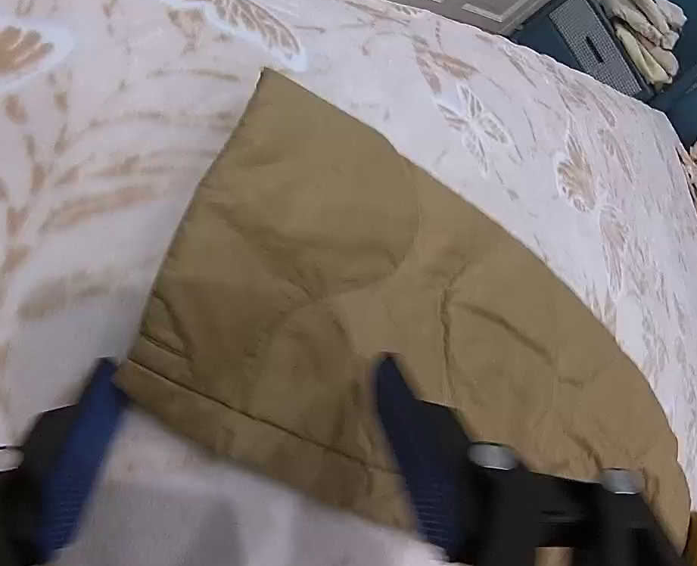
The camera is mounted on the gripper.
Prompt: distance camera the spot at column 311, row 173
Roughly is fine.
Response: 13 centimeters

Prompt: distance camera the spot at column 42, row 82
Roughly is fine.
Response: 10 centimeters

Prompt: distance camera the spot at column 112, row 520
Roughly is fine.
Response: 9 centimeters

Prompt: distance camera the spot at column 110, row 227
Roughly is fine.
Response: 11 centimeters

Prompt: distance camera the spot at column 214, row 85
Roughly is fine.
Response: 15 centimeters

Prompt: distance camera the spot at column 507, row 222
Roughly is fine.
Response: 24 centimeters

Prompt: The spot at column 214, row 85 from the spot at column 42, row 82, distance? Roughly is fine.
Response: 6 centimeters

Prompt: Find the real distance, not the image one, between the spot at column 131, row 63 and the spot at column 507, row 222. Roughly is fine.
Response: 20 centimeters

